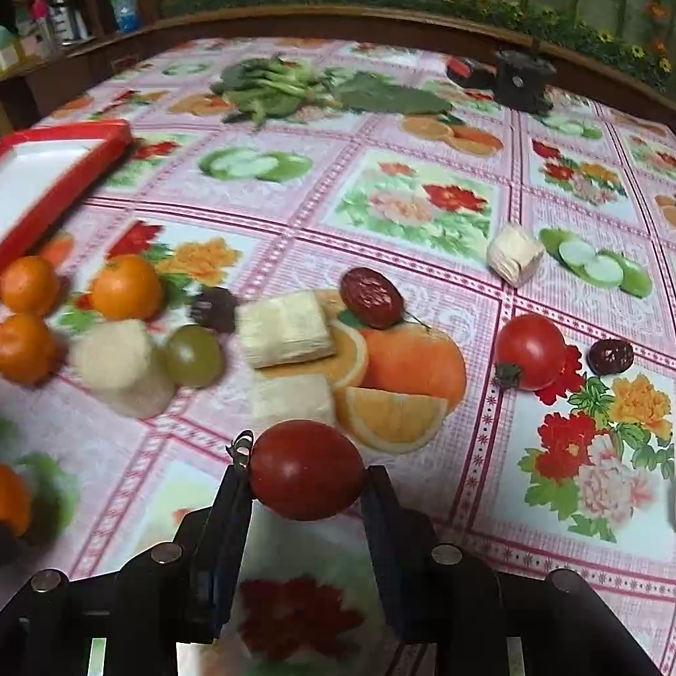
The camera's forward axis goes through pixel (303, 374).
Roughly where is the green grape relative to the camera, in m? Use x right, y forward, z up for the axes and give x, y, z.
(-0.043, 0.157, 0.007)
